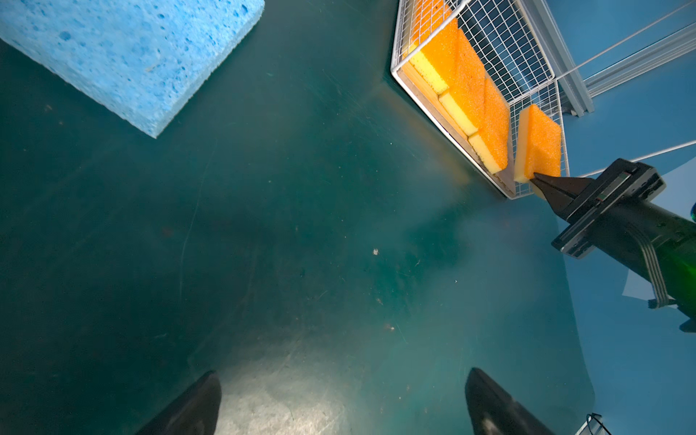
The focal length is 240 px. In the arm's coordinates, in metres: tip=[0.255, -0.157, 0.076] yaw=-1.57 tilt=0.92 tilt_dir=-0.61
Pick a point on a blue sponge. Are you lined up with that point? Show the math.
Blue sponge: pixel (139, 53)
Where the gripper would land if lowered vertically: (279, 340)
Gap right in the image ≈ -0.085 m
Gap up in the image ≈ 0.133 m
Image right, in the arm's axes = (cos(yaw), sin(yaw)) = (cos(-1.57), sin(-1.57)) = (0.001, -1.000)
Image up, in the arm's axes = (-sin(yaw), cos(yaw)) = (1.000, 0.001)
Move = gap right · image right + gap up · image up = -0.085 · (0.001, -1.000) + 0.133 · (1.000, 0.001) = (0.133, 0.085) m
Target = tip + move = (0.255, -0.157) + (0.133, 0.085) = (0.388, -0.072) m
Length of the move = √(0.133² + 0.085²) = 0.158 m
Lined up (within 0.02 m)? 0.158 ≥ 0.02, so no
